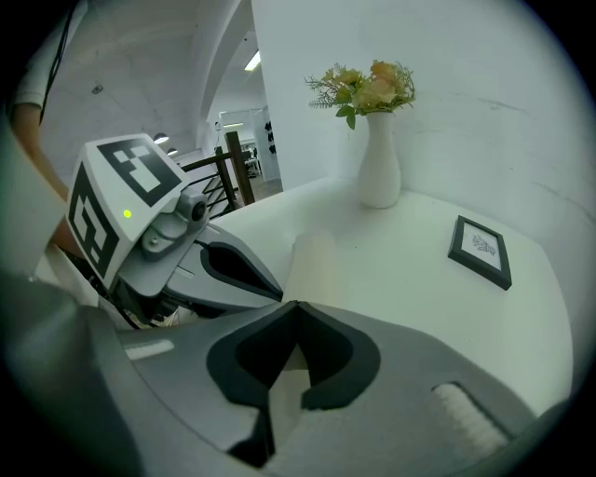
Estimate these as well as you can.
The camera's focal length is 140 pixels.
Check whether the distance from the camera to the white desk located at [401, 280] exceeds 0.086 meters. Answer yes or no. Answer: Yes
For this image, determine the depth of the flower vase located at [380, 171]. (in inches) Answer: 9.7
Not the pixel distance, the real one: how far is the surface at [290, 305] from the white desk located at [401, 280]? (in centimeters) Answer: 13.9
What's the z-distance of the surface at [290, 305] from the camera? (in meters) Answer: 0.102
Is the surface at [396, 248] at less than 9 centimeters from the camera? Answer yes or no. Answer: No
